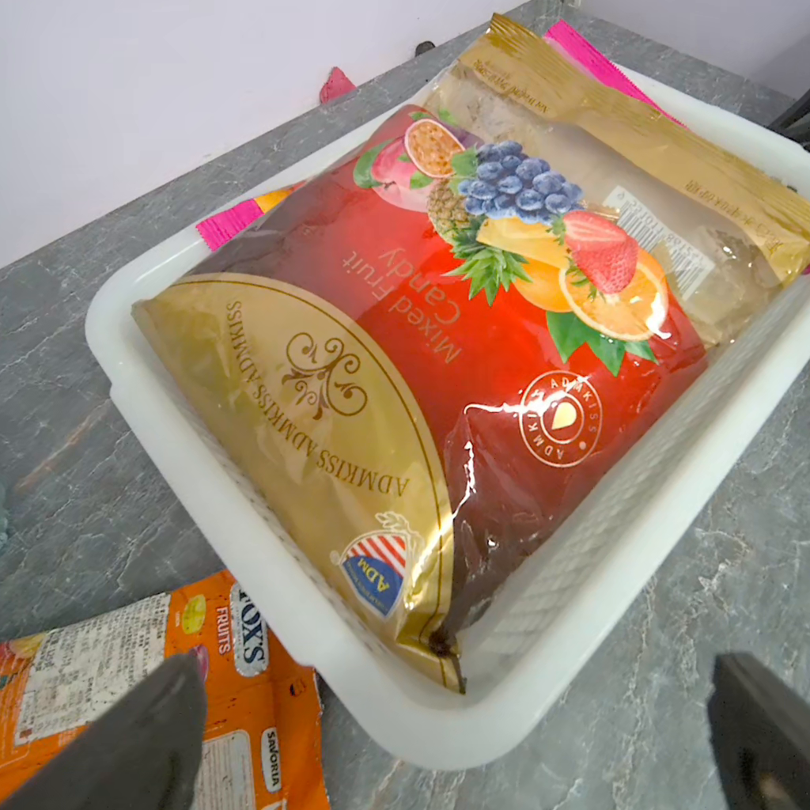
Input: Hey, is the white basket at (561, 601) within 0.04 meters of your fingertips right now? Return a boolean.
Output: False
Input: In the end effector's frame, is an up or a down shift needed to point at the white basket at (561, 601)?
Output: Down
